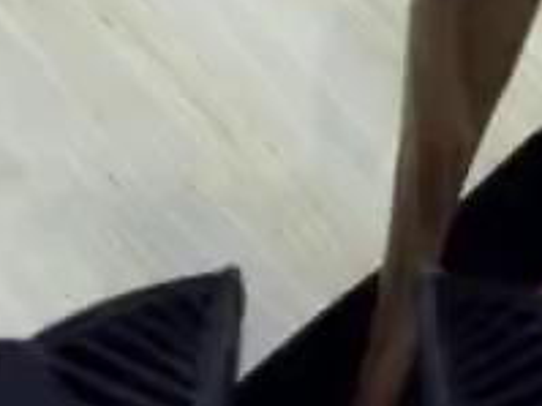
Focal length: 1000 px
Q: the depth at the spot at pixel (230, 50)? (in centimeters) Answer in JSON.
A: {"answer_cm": 43}
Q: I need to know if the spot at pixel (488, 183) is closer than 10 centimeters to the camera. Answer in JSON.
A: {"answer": false}
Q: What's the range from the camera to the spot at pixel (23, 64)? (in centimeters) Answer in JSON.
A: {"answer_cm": 43}
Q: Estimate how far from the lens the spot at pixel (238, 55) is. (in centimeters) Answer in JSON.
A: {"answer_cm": 43}
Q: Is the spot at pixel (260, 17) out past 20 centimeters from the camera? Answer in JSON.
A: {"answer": true}
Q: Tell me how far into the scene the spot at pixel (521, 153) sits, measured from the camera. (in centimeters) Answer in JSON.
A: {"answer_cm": 25}
